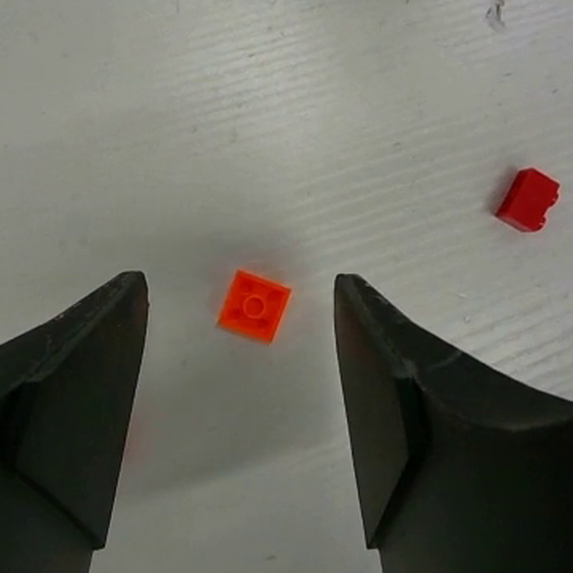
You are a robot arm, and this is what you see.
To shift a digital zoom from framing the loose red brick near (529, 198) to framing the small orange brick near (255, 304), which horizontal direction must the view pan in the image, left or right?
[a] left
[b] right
a
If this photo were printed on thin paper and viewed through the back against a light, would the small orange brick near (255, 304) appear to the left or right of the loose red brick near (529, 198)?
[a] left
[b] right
b
